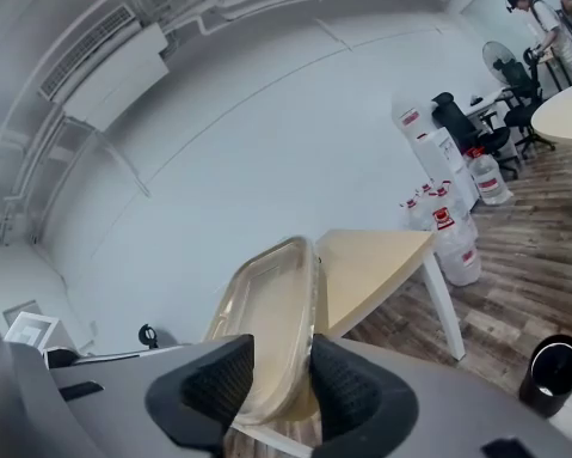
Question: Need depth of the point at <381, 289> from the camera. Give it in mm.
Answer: Maybe 507 mm.

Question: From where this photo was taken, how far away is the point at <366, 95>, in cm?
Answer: Roughly 173.6 cm from the viewpoint.

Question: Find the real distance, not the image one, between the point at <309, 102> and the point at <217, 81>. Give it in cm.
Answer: About 96.4 cm apart.

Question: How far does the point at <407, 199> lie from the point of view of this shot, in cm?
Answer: Estimated at 173.1 cm.

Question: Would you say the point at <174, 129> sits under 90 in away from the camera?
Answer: yes

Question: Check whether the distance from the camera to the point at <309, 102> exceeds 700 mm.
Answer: yes

